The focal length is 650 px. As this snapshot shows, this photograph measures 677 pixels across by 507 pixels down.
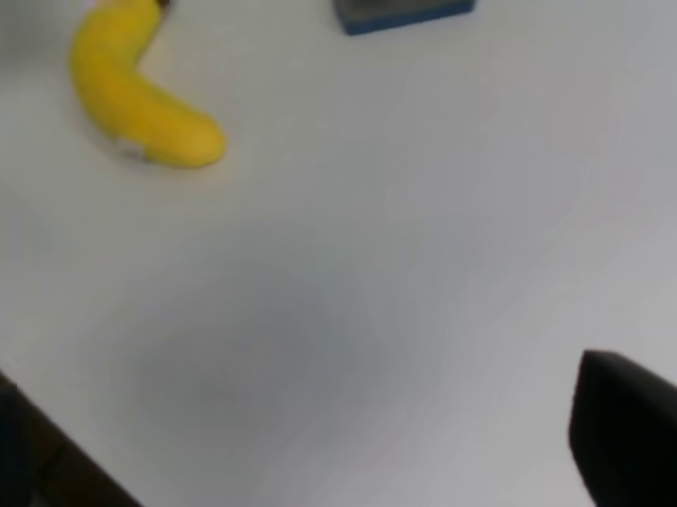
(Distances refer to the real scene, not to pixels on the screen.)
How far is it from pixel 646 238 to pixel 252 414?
235 mm

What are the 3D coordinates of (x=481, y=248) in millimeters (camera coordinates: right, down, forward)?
(77, -10, 366)

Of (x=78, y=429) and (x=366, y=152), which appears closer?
(x=78, y=429)

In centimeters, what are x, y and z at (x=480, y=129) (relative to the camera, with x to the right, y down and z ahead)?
(8.5, -8.6, 40.5)

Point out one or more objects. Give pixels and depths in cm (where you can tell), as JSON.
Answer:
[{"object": "banana", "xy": [139, 106], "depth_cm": 39.4}, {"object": "block", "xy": [402, 14]}]

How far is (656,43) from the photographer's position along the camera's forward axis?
429 mm

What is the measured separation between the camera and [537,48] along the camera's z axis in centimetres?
43.4

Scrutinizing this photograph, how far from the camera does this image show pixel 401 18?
447 mm

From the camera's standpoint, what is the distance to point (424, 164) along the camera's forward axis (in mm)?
396

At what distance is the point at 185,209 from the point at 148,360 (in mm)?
97

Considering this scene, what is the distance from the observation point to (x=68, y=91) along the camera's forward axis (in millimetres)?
446

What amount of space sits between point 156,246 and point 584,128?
10.59 inches

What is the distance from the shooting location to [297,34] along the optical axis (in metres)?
0.46

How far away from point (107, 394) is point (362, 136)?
21.2 centimetres

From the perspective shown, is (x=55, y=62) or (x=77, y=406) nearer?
(x=77, y=406)

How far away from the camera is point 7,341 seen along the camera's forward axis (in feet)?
1.19

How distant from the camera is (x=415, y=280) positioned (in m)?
0.36
